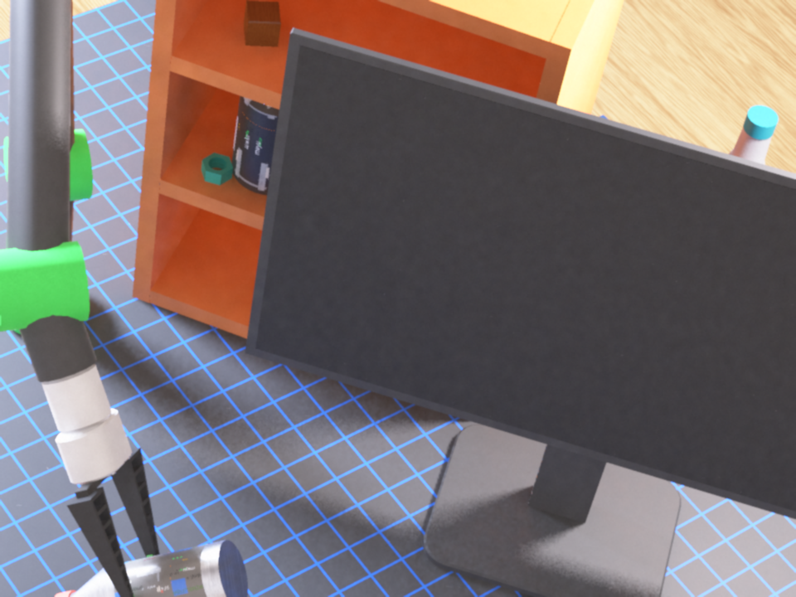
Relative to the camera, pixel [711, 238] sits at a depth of 1.71 m.
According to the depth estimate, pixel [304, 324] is 1.90 m from the camera.
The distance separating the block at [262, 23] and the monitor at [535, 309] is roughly 0.35 m.
